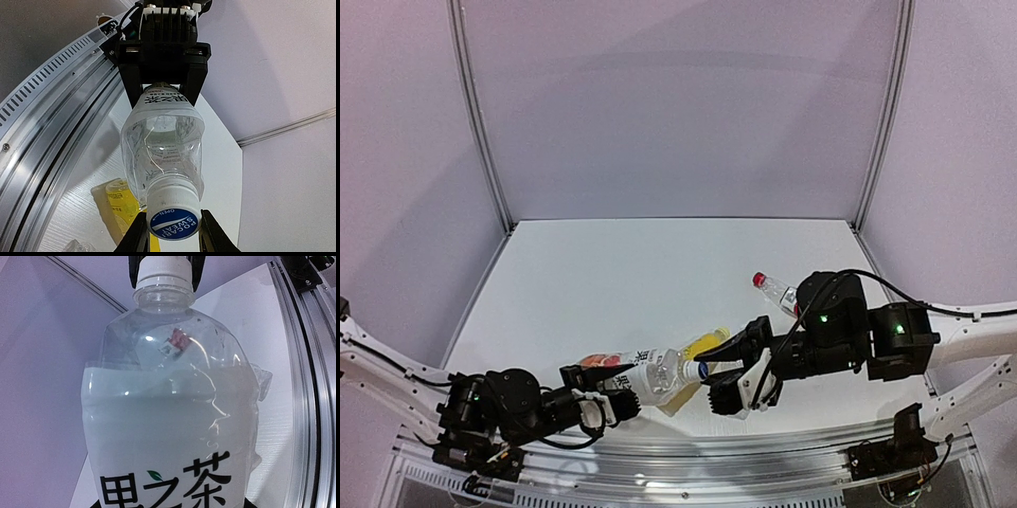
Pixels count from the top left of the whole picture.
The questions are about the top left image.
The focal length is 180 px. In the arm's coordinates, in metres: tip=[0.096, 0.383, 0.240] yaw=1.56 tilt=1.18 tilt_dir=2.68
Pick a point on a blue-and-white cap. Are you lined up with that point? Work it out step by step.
Blue-and-white cap: at (173, 223)
Spot straight below the gripper: (58, 209)
Offset right in the image ≈ -0.010 m, after correcting for the viewing angle (in raw pixels, the point is right of the landing spot)
Offset up in the image ≈ -0.003 m
Image right, in the arm's axes = (cos(yaw), sin(yaw)) = (cos(1.56), sin(1.56)) = (0.011, 1.000)
Image up, in the arm's axes = (-sin(yaw), cos(yaw)) = (-1.000, 0.011)
Move = offset right * image right + offset up * image up = -0.010 * (0.011, 1.000) + (-0.003) * (-1.000, 0.011) = (0.003, -0.010) m
Goal = tip + move = (0.096, 0.383) + (0.003, -0.010) = (0.099, 0.373) m
Length of the move = sqrt(0.003^2 + (-0.010)^2) = 0.010 m
Lined up (within 0.02 m)? 0.010 < 0.02, so yes
